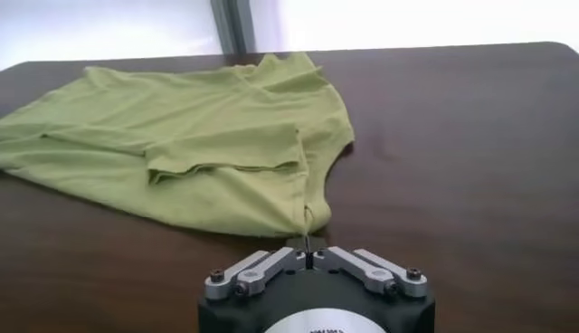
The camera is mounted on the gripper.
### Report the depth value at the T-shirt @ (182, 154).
34.7 cm

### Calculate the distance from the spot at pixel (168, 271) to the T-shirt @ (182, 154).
14.5 cm

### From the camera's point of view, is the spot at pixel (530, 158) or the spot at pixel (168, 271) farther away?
The spot at pixel (530, 158)

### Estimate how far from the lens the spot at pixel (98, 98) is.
51.4 cm

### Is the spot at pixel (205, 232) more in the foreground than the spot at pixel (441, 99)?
Yes

